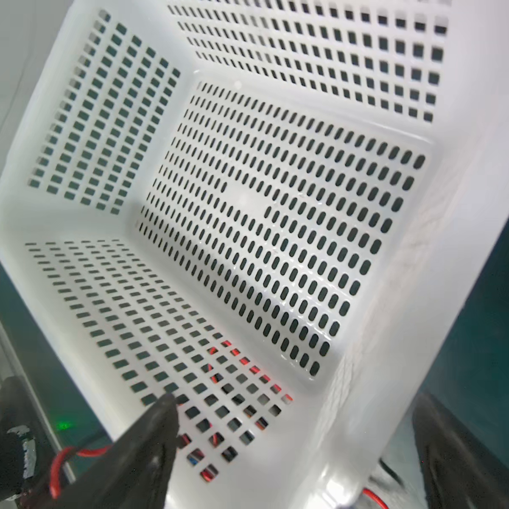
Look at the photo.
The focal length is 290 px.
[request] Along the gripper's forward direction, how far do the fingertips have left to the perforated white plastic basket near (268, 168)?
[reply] 20cm.
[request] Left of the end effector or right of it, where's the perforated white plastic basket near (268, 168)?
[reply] Left.
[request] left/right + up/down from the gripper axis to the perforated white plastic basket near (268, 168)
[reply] Left 2cm, then up 3cm.
